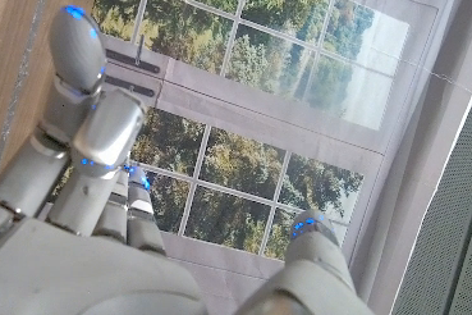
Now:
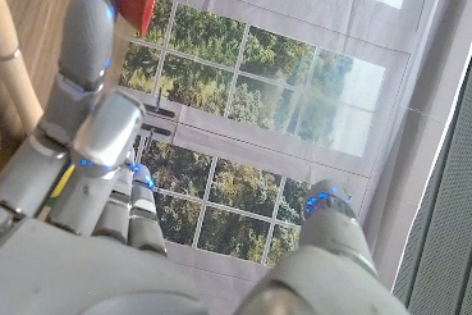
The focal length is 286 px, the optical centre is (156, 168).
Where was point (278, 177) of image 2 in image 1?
[281, 152]
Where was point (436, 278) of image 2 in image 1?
[428, 266]
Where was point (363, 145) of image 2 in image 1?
[380, 116]
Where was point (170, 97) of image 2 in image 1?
[155, 48]
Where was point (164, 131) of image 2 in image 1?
[146, 90]
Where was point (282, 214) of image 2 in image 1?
[284, 196]
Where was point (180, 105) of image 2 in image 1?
[167, 58]
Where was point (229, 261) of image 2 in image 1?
[222, 252]
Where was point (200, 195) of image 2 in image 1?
[189, 172]
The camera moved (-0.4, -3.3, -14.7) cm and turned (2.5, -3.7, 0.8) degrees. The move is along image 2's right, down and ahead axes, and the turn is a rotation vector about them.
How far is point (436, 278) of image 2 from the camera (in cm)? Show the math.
In image 1: (428, 266)
Lens distortion: small, but non-square pixels can throw off triangulation
Depth ≈ 127.0 cm
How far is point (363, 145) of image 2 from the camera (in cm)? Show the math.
In image 1: (380, 116)
Lens distortion: small
Corrected for the turn = (380, 116) rotated by (-2.5, 3.7, -0.8) degrees = (409, 123)
Shift in x = 409 - 363 = 46 px
Pixels from centre = 409 - 156 = 253 px
Depth = (focal length * move right - pixels from centre * move ahead) / shift = (286 * (-0.4) - 253 * (-14.7)) / 46 = (-114.4 - (-3719.1)) / 46 = 3604.7 / 46 = 78.4 cm
